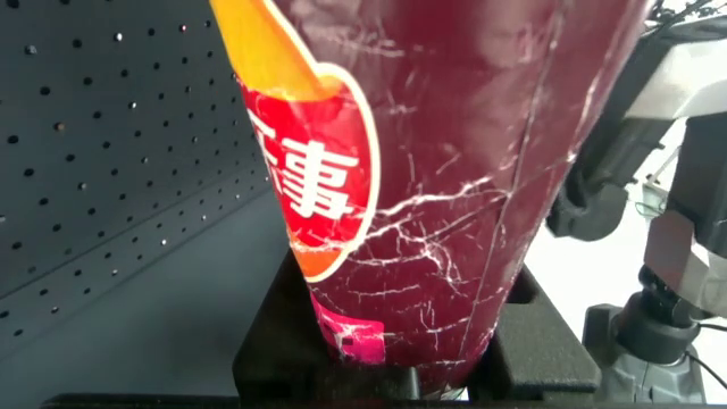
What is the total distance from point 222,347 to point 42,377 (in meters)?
0.124

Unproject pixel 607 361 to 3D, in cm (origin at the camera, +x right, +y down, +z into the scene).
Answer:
(34.8, 21.7, 53.1)

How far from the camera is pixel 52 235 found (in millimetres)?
268

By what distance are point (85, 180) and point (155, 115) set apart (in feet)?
0.232

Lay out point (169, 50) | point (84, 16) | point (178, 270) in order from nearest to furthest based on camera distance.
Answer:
point (84, 16), point (169, 50), point (178, 270)

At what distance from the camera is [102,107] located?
0.259m

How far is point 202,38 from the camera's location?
30.1 centimetres

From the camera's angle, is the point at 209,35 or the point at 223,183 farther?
the point at 223,183

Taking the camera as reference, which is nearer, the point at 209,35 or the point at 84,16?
the point at 84,16

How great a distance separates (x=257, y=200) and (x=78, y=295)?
0.687 feet

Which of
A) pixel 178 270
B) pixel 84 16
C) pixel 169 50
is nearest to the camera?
pixel 84 16

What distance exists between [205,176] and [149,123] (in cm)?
8.8

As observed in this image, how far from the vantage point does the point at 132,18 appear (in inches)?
9.85

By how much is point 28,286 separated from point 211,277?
139mm

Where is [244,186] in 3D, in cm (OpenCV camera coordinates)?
(-14.2, -2.8, 43.8)

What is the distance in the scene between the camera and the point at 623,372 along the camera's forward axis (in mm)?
518

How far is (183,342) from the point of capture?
31.5 centimetres

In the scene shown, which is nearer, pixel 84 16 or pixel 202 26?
pixel 84 16

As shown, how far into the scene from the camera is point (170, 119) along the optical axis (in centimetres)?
31.2

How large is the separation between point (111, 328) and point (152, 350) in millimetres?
41

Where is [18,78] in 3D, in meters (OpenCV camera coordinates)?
(-0.201, -0.077, 0.212)

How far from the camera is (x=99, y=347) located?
29.6 cm

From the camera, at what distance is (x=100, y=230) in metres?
0.299
